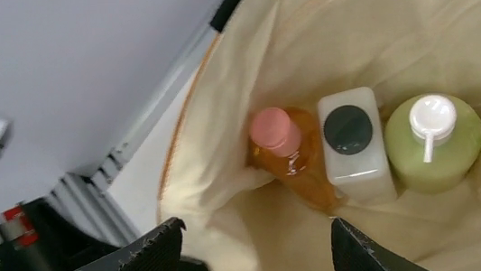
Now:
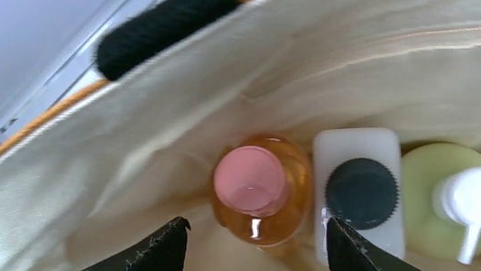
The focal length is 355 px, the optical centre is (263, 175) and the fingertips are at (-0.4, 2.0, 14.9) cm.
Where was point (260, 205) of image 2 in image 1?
[277, 140]
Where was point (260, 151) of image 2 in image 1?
[275, 109]
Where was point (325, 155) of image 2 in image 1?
[323, 112]
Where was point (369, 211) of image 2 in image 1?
[352, 139]
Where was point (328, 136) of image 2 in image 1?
[325, 99]
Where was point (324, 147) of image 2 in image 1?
[322, 107]
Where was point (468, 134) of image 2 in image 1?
[431, 69]
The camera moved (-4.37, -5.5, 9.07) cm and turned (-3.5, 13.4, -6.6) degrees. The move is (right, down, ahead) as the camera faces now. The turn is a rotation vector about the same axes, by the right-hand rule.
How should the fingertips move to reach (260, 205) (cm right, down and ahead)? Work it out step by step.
Same point in image 1: (277, 140)
Lens distortion: small
With the camera's turn undone = (277, 140) rotated by (3.5, -13.4, 6.6) degrees = (198, 114)
Parallax in y = 114 - 205 = -91 px
Pixels from centre = 114 - 175 = -61 px
Depth = (focal length * move down - pixels from centre * move ahead) / parallax = (355 * (-5.5) - (-61) * 9.07) / (-91) = (-1952.5 - (-553.27)) / (-91) = -1399.23 / (-91) = 15.4 cm
Right of the camera = (x - centre x) * depth / focal length = (260 - 263) * 15.4 / 355 = -0.1 cm
Down from the camera = (y - centre y) * depth / focal length = (205 - 175) * 15.4 / 355 = 1.3 cm
Offset = (right, down, depth) - fingertips = (-0.1, 1.3, 15.4) - (-0.4, 2.0, 14.9) = (0.3, -0.7, 0.5) cm
Would the fingertips close on that exact spot? maybe
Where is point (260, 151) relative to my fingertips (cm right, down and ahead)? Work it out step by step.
Same point in image 1: (275, 109)
Lens distortion: small
With the camera's turn undone = (275, 109) rotated by (3.5, -13.4, 6.6) degrees = (200, 82)
Parallax in y = 82 - 151 = -69 px
Pixels from centre = 82 - 175 = -93 px
Depth = (focal length * move down - pixels from centre * move ahead) / parallax = (355 * (-5.5) - (-93) * 9.07) / (-69) = (-1952.5 - (-843.51)) / (-69) = -1108.99 / (-69) = 16.1 cm
Right of the camera = (x - centre x) * depth / focal length = (260 - 263) * 16.1 / 355 = -0.1 cm
Down from the camera = (y - centre y) * depth / focal length = (151 - 175) * 16.1 / 355 = -1.1 cm
Offset = (right, down, depth) - fingertips = (-0.1, -1.1, 16.1) - (-0.4, 2.0, 14.9) = (0.3, -3.1, 1.2) cm
Would the fingertips close on that exact spot? no
